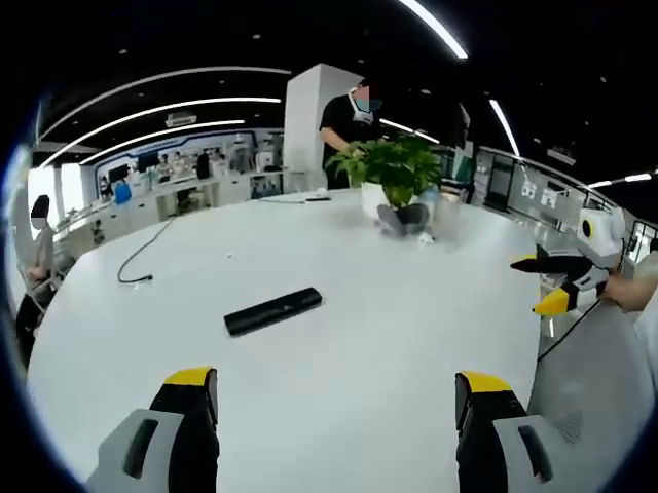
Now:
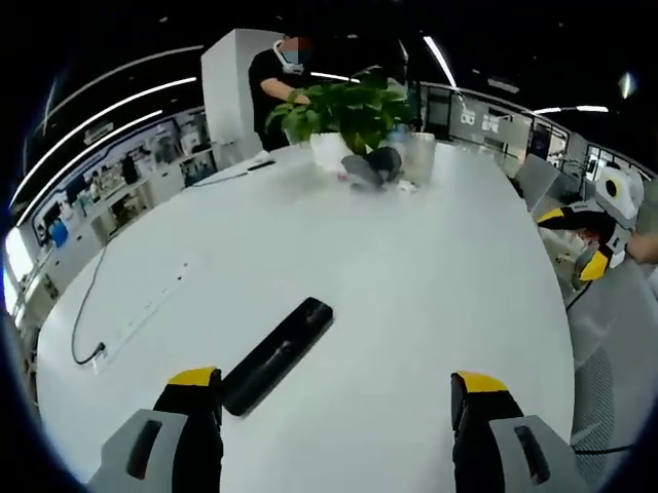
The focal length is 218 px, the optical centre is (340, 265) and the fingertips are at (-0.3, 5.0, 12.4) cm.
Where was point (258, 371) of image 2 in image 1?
[262, 315]
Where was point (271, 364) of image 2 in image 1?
[272, 313]
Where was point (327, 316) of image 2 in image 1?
[316, 301]
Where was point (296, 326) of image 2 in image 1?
[295, 300]
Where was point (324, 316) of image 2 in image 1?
[314, 301]
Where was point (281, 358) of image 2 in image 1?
[279, 313]
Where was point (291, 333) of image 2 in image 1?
[290, 302]
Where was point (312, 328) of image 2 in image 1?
[303, 305]
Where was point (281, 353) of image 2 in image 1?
[281, 310]
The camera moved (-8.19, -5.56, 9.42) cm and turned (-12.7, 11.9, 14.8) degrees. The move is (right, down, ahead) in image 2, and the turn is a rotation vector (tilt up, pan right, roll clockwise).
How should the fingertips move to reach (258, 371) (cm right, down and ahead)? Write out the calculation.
Match in image 1: (262, 315)
Lens distortion: too large to triangulate
Depth by eye ≈ 17.8 cm
Right of the camera ≈ -7.8 cm
Down from the camera ≈ 10.0 cm
From the fingertips = (right, down, depth) − fingertips = (-7.8, 10.0, 17.8) − (-0.3, 5.0, 12.4) = (-7.5, 5.0, 5.4) cm
Would closing now pinch that exact spot? no
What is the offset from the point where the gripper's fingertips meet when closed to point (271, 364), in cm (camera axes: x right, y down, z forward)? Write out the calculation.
Match in image 1: (272, 313)
Lens distortion: too large to triangulate
Depth by eye ≈ 18.5 cm
Right of the camera ≈ -6.6 cm
Down from the camera ≈ 9.4 cm
From the fingertips = (right, down, depth) − fingertips = (-6.6, 9.4, 18.5) − (-0.3, 5.0, 12.4) = (-6.3, 4.4, 6.1) cm
Would closing now pinch that exact spot? no
